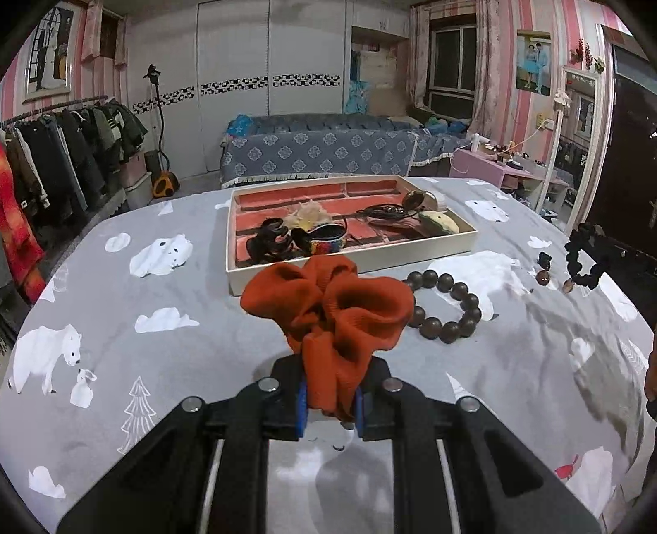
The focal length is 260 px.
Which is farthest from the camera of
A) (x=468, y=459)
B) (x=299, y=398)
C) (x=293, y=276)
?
(x=293, y=276)

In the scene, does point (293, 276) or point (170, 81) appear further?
point (170, 81)

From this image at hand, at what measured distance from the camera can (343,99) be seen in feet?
9.780

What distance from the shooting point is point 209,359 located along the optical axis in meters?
0.196

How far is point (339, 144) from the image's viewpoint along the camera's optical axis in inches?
57.39

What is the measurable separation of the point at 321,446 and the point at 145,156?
3373 mm

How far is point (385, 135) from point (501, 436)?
175.0 cm

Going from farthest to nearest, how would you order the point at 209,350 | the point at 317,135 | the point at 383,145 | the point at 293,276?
1. the point at 383,145
2. the point at 317,135
3. the point at 209,350
4. the point at 293,276

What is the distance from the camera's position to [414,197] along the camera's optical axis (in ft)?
1.261

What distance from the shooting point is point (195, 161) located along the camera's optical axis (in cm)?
287.1

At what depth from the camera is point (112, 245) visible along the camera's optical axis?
33.2 centimetres

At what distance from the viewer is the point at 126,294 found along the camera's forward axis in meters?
0.248

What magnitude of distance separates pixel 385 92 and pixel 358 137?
8.099 feet

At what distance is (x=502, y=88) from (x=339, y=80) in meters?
2.124

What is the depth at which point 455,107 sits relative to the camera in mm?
2447

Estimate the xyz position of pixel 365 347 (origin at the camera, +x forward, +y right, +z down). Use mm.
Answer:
(98, 15, 32)

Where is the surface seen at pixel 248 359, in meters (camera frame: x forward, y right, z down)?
(0.199, -0.068, 0.079)

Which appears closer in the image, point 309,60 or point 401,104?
point 309,60

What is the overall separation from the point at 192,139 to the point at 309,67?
179.3 cm

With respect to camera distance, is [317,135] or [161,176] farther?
[161,176]

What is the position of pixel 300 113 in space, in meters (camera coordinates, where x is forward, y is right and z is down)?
(2.960, -0.371, -2.064)

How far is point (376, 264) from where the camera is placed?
292 millimetres

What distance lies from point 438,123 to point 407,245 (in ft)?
9.762
